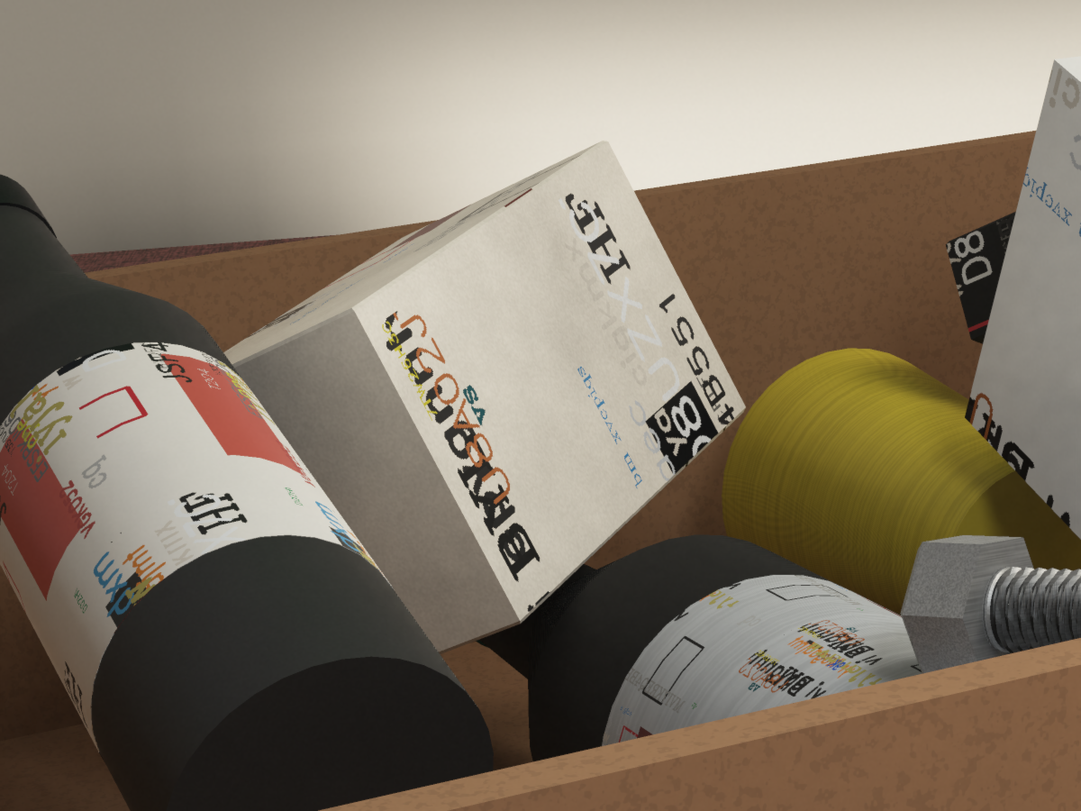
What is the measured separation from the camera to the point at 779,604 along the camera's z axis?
1.955ft

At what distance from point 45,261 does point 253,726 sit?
182 millimetres

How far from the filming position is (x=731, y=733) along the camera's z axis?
0.410 metres

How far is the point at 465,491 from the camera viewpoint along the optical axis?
0.621 meters

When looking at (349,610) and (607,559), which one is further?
(607,559)

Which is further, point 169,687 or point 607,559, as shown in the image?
point 607,559

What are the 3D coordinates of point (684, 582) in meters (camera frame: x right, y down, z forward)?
(0.030, 0.037, 0.619)

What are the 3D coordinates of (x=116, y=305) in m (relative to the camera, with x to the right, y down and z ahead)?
(-0.085, -0.020, 0.596)

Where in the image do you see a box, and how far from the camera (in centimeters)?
[497,392], 64.4 centimeters

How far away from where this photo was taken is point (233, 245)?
17.097ft

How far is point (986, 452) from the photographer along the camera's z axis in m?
0.735

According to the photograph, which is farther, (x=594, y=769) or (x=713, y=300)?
(x=713, y=300)

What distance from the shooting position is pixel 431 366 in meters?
0.627

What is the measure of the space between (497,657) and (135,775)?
31.3 cm

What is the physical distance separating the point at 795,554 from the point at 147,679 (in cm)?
30.2

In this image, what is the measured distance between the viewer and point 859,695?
0.421 metres

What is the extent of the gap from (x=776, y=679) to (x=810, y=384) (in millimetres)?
235

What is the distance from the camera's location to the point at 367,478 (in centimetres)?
62.5
